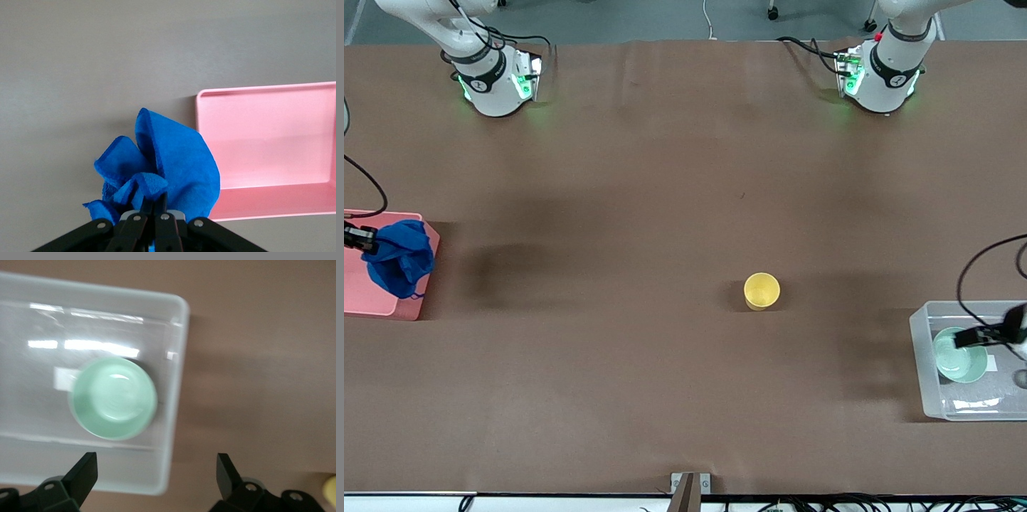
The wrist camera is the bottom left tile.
**Question:** Distance from camera: which is greater, point <219, 494> or point <14, 349>?
**Answer:** My answer is point <219, 494>.

**Question:** Distance from camera: which is greater, point <206, 476> or point <41, 472>?
**Answer:** My answer is point <206, 476>.

**Question:** Camera-to-bowl at <113, 398> range?
**Answer:** The bowl at <113, 398> sits about 33.3 centimetres away.

**Question:** How far apart are the bowl at <113, 398> and point <41, 472> in real space, point to point?
**Answer:** Around 14.0 centimetres.

**Question:** What is the depth value of point <279, 451>?
**Answer:** Roughly 36.4 centimetres from the viewpoint.

